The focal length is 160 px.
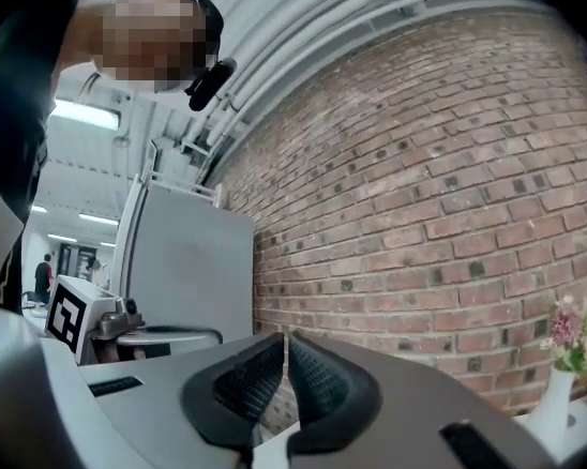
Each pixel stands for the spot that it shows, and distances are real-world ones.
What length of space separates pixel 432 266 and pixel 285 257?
1.826 ft

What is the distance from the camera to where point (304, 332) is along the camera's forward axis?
0.561 m

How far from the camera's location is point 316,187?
0.709m

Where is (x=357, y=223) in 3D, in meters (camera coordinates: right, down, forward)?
(0.220, -0.041, 0.543)

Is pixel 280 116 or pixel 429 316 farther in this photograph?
pixel 280 116

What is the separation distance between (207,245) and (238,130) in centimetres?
164.5

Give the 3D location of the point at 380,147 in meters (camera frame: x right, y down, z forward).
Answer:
(0.329, -0.333, 0.542)

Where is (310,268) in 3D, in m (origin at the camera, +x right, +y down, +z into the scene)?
(0.066, 0.133, 0.627)

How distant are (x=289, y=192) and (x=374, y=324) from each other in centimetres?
68.9

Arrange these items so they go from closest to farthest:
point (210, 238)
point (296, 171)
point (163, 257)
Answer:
point (163, 257), point (210, 238), point (296, 171)

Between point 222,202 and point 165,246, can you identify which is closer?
point 165,246

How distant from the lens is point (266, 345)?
0.088 meters

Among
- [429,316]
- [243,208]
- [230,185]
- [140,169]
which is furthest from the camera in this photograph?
[140,169]

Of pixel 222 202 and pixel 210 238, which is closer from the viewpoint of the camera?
pixel 210 238

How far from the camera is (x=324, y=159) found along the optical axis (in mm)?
721

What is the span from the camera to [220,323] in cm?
55.6

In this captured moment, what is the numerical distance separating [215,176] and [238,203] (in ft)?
3.526

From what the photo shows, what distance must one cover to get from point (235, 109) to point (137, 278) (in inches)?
58.24

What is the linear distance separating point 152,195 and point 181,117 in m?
1.813

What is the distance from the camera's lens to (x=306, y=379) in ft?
0.249

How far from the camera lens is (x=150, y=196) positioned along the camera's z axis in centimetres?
47.6

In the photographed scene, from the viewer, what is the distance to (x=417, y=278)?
1.241 ft

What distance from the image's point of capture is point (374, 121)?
1.896ft
